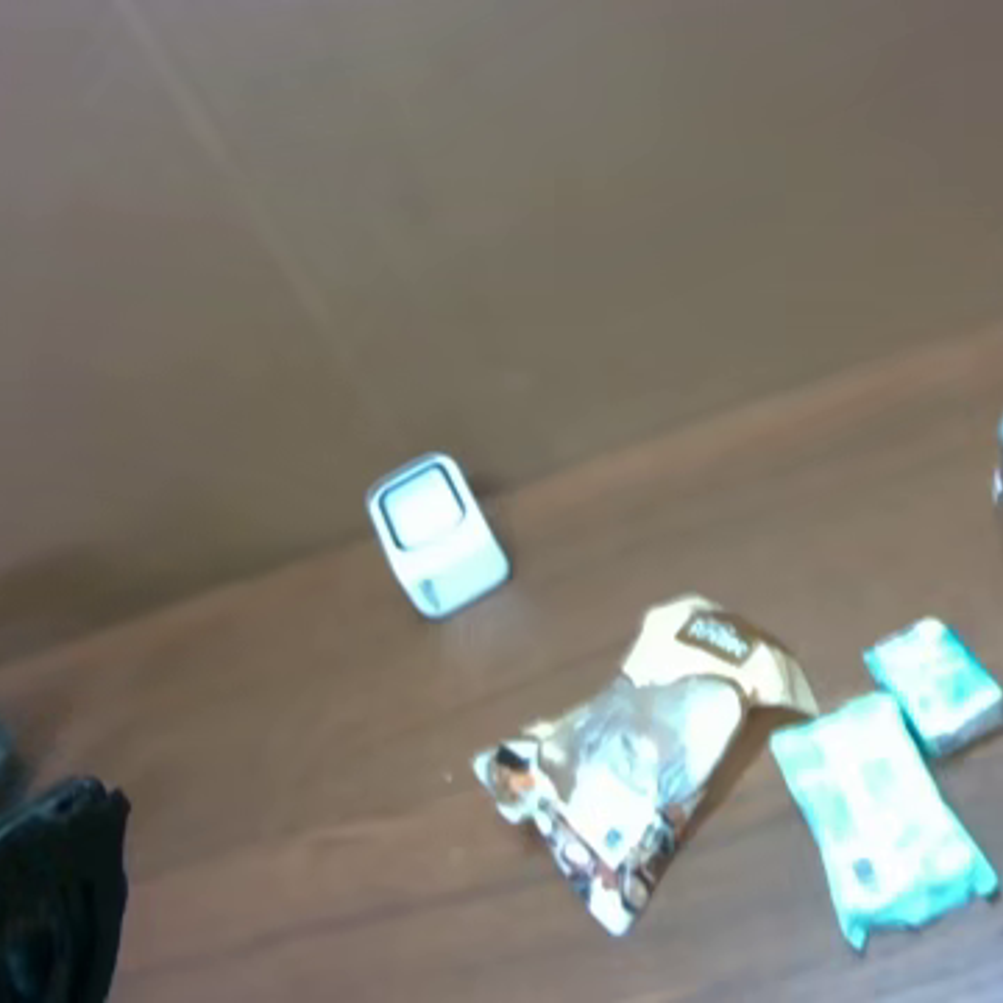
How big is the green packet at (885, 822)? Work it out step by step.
Real span ≈ 12.0 cm
Opposite edges: (840, 711), (926, 920)
Apparent span = √((926 − 840)² + (920 − 711)²) = 226 px
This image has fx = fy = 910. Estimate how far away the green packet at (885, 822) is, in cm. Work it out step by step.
Distance = focal length × real span / apparent span = 910 × 12.0 / 226 = 48.3 cm
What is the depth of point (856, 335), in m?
0.846
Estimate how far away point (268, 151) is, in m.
0.748
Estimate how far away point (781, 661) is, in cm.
57.8
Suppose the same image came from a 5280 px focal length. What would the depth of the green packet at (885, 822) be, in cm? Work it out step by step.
Distance = focal length × real span / apparent span = 5280 × 12.0 / 226 = 280.4 cm
